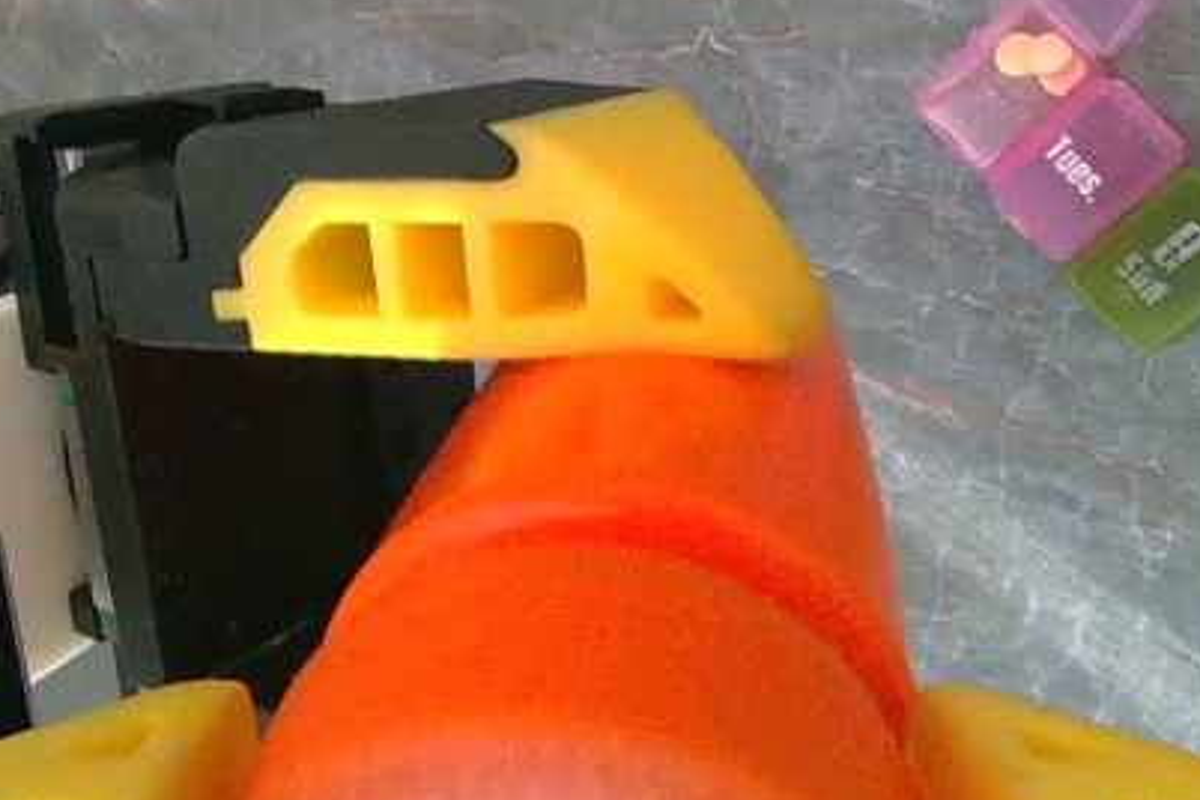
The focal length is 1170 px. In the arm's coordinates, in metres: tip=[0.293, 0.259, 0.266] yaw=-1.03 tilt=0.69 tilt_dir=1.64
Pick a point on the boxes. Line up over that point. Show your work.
Boxes: pixel (1094, 147)
Where the gripper would land: (586, 739)
Offset right in the image ≈ -0.016 m (measured parallel to the ground, though from here the point appears right of the landing spot)
Offset up in the image ≈ 0.042 m
Image right, in the arm's axes = (cos(yaw), sin(yaw)) = (cos(-1.03), sin(-1.03)) = (0.515, -0.857)
Image up, in the arm's axes = (-sin(yaw), cos(yaw)) = (0.857, 0.515)
Move = offset right × image right + offset up × image up = -0.016 × (0.515, -0.857) + 0.042 × (0.857, 0.515) = (0.028, 0.035) m
New position = tip + move = (0.293, 0.259) + (0.028, 0.035) = (0.321, 0.294) m
Distance to move = √(0.028² + 0.035²) = 0.045 m
Lined up already (within 0.02 m)? 0.045 ≥ 0.02, so no
